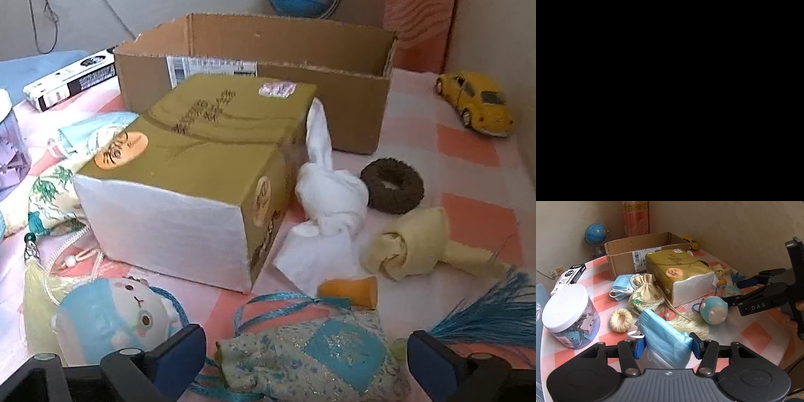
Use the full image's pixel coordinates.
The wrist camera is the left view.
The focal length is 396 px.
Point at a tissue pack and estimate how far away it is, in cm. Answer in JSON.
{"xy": [183, 175], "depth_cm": 16.5}
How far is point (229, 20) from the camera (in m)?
0.357
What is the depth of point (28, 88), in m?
0.362
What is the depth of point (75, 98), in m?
0.378
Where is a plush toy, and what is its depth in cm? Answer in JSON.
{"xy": [119, 318], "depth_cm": 13.1}
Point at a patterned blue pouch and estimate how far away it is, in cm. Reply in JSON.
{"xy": [315, 365], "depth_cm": 14.4}
